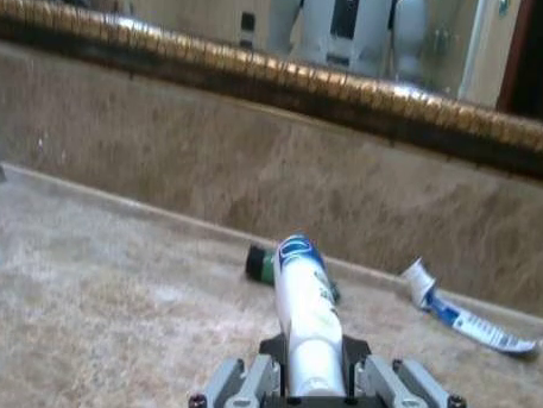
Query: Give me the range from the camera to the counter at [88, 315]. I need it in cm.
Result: 29.5 cm or so.
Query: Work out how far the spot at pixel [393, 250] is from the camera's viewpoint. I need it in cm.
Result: Its depth is about 48.7 cm.
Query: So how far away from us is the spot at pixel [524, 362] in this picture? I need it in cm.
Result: The camera is 36.1 cm from the spot at pixel [524, 362].
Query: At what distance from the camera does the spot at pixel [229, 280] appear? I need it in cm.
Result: The spot at pixel [229, 280] sits about 39.5 cm away.
